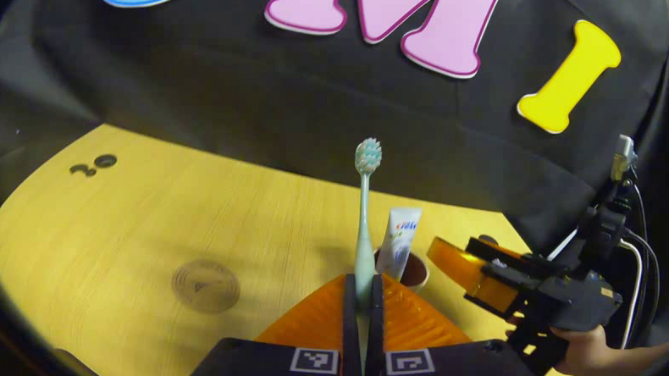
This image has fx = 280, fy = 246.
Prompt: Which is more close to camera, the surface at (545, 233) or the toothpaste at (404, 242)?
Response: the toothpaste at (404, 242)

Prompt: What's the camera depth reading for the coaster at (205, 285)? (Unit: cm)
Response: 30.3 cm

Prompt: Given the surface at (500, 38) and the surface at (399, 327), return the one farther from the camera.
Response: the surface at (500, 38)

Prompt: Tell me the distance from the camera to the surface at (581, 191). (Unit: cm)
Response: 57.0 cm

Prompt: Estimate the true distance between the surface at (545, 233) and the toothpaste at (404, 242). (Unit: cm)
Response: 73.8 cm

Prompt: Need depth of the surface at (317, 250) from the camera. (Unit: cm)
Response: 41.7 cm

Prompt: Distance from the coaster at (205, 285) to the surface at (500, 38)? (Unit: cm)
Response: 62.4 cm

